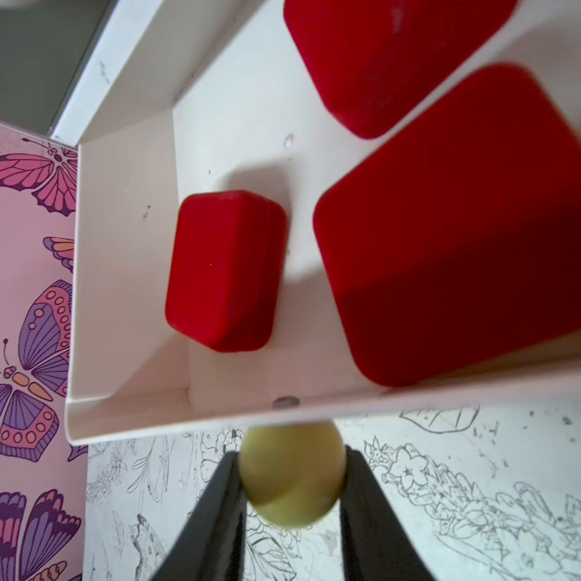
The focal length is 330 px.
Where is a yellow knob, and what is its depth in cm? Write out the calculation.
Pixel: (290, 473)
Endpoints: (241, 480), (345, 471)
Span in the image = sqrt((345 - 241)^2 + (480 - 471)^2) = 104 px
Real span: about 2.5 cm
Depth = focal length * real span / span in the image = 330 * 2.5 / 104 = 7.9 cm
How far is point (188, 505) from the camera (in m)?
0.304
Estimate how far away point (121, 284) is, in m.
0.180
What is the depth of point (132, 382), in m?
0.181
